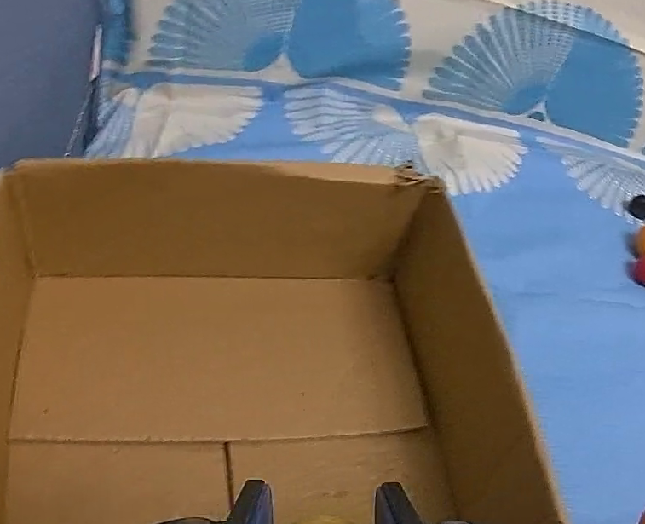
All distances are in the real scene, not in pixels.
What's the straight distance from the spot at pixel column 482, row 288 over to the spot at pixel column 205, row 296? Roughly is fine.

about 0.19 m

Based on this photo, what's the distance between the spot at pixel column 629, row 103 and the spot at pixel column 326, row 72? Roughly is fine.

about 0.36 m

Find the real distance, not the image one, between the spot at pixel column 540, row 454 and the spot at pixel column 94, row 173. Roughly is fine.

about 0.30 m

Tell me the distance from the viewpoint to the spot at pixel column 629, row 103. Roughly is fine.

about 0.69 m

Guess how far the spot at pixel column 482, row 288 is from the lens. Roughly is fine.

about 0.35 m

The spot at pixel column 326, row 72 — depth? Roughly is fine.

about 0.66 m

In this picture, how far from the camera is the spot at pixel column 94, row 173? Roughly is fine.

about 0.37 m

what depth is the spot at pixel column 540, row 454 at
Roughly is fine.

about 0.28 m

